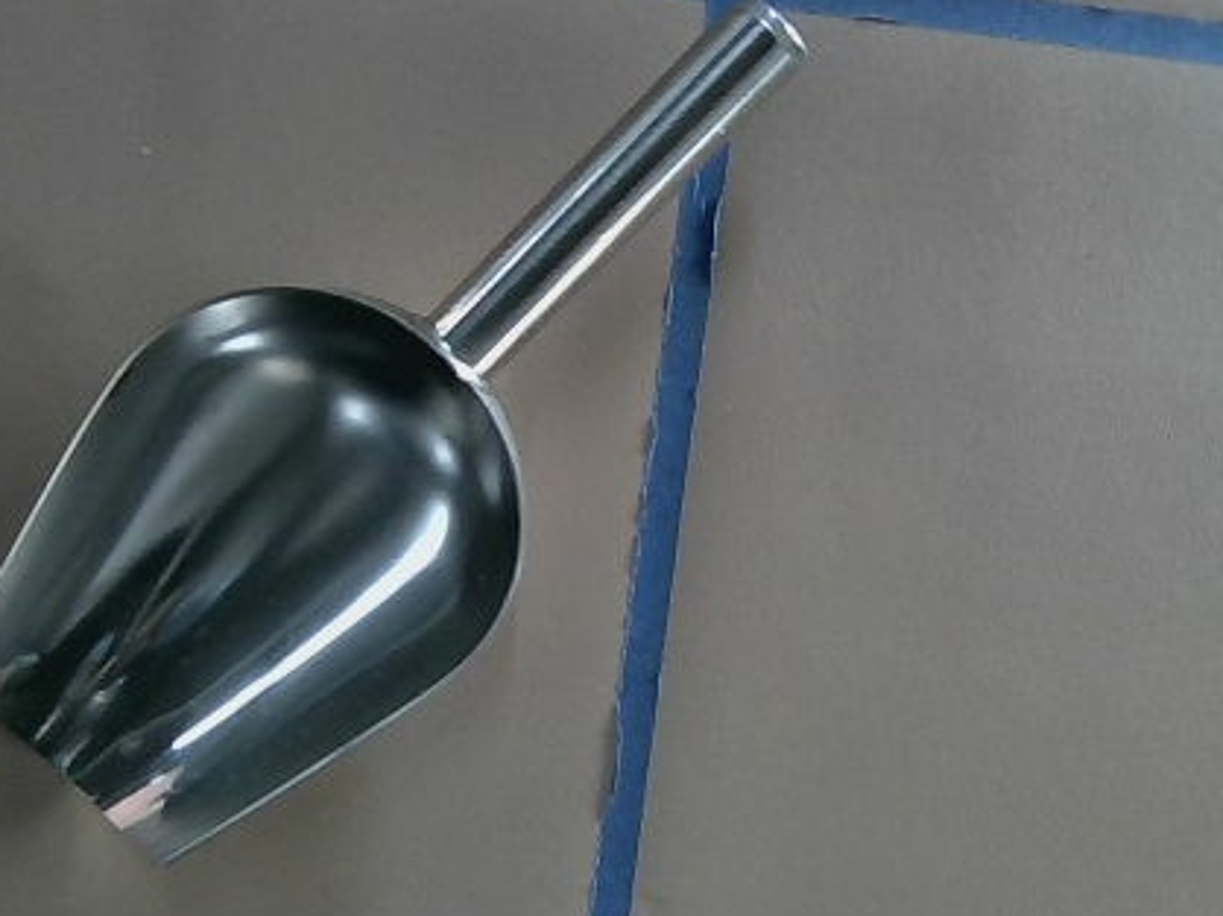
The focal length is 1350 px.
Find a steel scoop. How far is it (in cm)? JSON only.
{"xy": [270, 542], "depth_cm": 30.0}
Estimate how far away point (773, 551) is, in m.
0.335
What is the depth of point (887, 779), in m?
0.341
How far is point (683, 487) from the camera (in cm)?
33.3
